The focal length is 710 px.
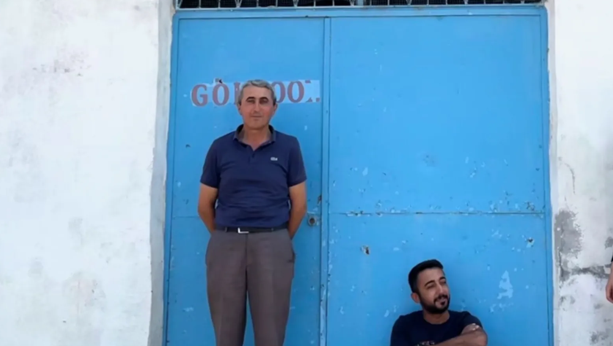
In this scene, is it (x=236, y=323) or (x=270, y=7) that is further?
(x=270, y=7)

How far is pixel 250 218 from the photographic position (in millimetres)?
3339

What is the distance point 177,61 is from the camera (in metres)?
3.93

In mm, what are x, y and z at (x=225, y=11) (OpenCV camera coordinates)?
(-438, -882, 3964)

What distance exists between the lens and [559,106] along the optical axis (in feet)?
11.7

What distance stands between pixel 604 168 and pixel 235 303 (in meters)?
1.96

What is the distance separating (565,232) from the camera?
11.5ft

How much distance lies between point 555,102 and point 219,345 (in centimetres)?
208

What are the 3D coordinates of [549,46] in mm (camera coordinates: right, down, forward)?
(1293, -671, 3724)

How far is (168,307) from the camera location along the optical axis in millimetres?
3760

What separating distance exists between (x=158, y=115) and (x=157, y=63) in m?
0.27

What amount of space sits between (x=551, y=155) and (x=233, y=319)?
6.00ft

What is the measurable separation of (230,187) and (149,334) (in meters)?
0.88

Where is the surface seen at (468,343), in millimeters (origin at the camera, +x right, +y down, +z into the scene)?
(707, 744, 3024)

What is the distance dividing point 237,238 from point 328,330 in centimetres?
75

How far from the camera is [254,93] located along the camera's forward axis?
3.41m

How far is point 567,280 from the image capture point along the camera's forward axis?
3482 millimetres

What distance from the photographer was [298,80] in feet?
12.6

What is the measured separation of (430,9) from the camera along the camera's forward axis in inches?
152
